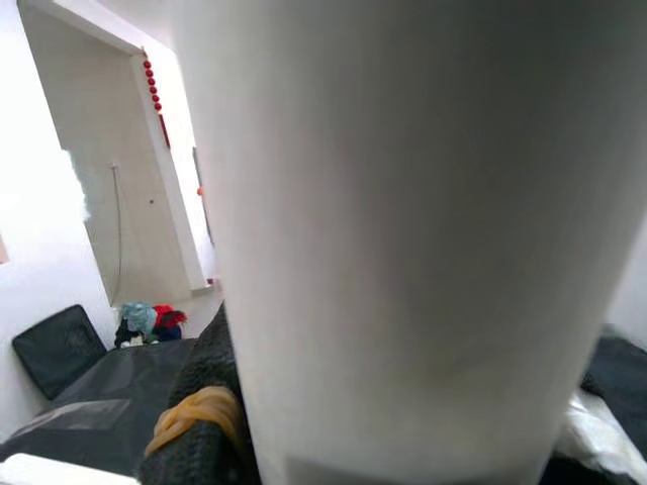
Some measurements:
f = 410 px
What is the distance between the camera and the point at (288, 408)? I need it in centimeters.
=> It's roughly 6.1 centimeters from the lens.
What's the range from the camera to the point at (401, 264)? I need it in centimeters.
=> Maybe 4.7 centimeters.
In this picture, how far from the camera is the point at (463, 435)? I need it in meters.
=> I'd say 0.059 meters.
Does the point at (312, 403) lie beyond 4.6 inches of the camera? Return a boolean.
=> false
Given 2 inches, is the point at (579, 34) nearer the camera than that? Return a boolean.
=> true
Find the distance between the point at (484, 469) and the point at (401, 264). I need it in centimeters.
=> About 3.9 centimeters.
